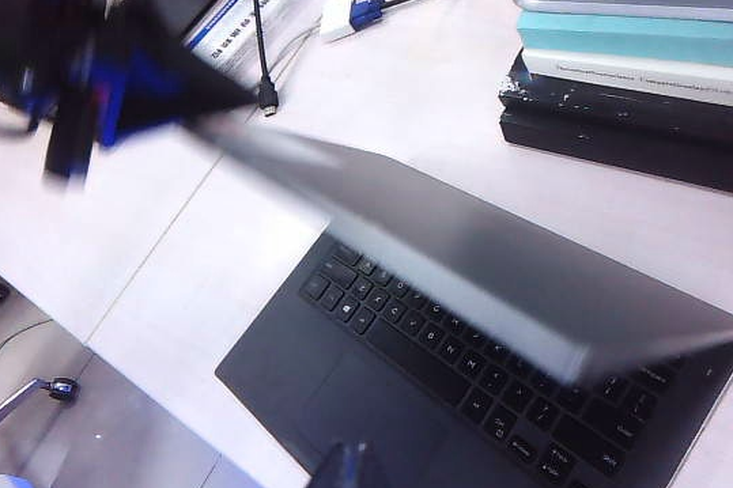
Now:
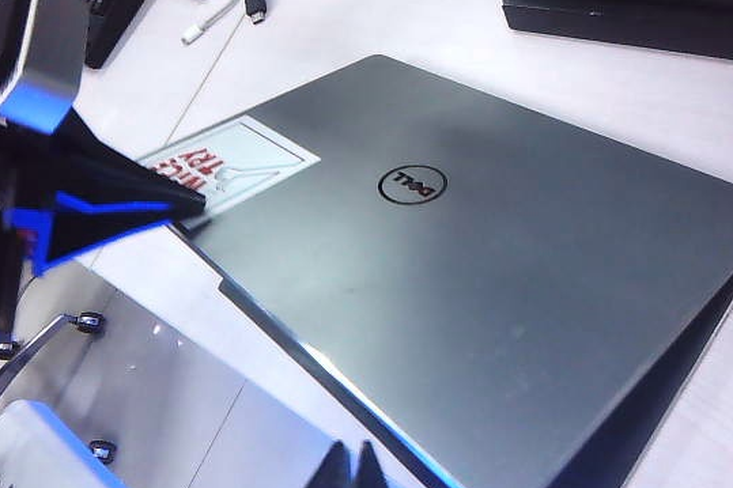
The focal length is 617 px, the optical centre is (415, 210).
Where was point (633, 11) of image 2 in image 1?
[617, 138]
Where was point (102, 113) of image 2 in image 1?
[111, 190]
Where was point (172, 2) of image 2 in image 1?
hidden
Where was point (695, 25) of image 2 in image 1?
[673, 154]
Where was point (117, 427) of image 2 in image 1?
out of view
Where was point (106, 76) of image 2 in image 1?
[117, 154]
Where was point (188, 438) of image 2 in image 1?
out of view
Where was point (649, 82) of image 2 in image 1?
[632, 201]
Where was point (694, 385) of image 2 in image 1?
out of view
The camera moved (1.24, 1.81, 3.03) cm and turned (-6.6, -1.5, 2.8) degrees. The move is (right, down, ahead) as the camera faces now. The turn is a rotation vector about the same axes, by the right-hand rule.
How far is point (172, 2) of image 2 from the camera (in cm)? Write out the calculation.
Match in image 1: hidden, so can't triangulate
Estimated depth ≈ 74.1 cm
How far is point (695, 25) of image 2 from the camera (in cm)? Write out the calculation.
Match in image 1: (673, 154)
Lens distortion: small
With the camera's turn undone = (673, 154) rotated by (6.6, 1.5, -2.8) degrees = (692, 67)
Shift in y = 67 − 25 = 42 px
Pixels from centre = 67 − 210 = -143 px
Depth = (focal length × move down − pixels from centre × move ahead) / shift = (617 × 1.81 − (-143) × 3.03) / 42 = (1116.77 − (-433.29)) / 42 = 1550.06 / 42 = 36.9 cm
